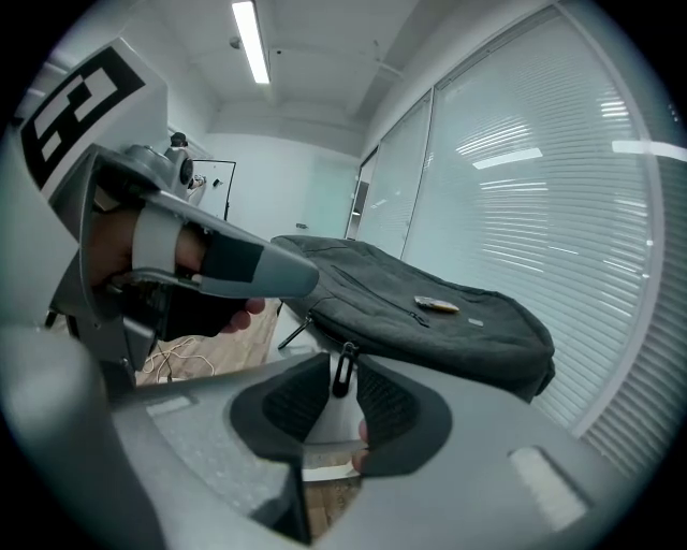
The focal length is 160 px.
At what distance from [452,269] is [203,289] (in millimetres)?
808

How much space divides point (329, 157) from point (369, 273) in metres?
3.268

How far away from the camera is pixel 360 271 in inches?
10.98

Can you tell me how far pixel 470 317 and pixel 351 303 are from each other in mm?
204

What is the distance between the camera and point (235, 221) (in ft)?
8.561

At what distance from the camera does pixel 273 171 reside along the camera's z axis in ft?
8.299

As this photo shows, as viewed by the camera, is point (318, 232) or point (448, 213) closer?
point (448, 213)

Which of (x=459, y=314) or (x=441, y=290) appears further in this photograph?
(x=441, y=290)

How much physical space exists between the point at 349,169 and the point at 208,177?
7.875 feet

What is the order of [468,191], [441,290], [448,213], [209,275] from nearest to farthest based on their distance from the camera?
[209,275] → [441,290] → [468,191] → [448,213]

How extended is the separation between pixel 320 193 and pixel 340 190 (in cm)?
38.9

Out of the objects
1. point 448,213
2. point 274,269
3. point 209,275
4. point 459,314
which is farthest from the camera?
point 448,213

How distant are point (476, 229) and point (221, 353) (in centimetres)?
167.3

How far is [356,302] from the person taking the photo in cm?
16.1

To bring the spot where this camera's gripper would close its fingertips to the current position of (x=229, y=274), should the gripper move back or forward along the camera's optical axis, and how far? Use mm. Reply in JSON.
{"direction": "back", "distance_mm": 45}

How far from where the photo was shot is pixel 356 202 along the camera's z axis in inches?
113.59

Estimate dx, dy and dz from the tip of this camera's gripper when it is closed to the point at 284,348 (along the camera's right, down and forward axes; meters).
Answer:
(-0.043, 0.008, 0.017)

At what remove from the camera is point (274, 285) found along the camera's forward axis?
0.083 metres

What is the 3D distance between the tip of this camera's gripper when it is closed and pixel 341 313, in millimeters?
37

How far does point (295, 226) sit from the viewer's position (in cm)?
285.0

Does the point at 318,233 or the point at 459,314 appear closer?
the point at 459,314

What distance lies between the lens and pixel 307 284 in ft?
0.339

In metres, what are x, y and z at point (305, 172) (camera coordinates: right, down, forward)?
(-0.738, -1.899, 2.645)

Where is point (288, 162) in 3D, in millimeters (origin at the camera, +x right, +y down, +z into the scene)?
(-1055, -2080, 2542)

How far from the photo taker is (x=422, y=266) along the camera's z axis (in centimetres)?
84.8

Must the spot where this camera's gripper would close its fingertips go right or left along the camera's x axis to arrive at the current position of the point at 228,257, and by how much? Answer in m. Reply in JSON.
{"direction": "left", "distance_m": 0.042}

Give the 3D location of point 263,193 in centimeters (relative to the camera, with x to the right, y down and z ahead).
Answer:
(-149.9, -149.2, 259.5)
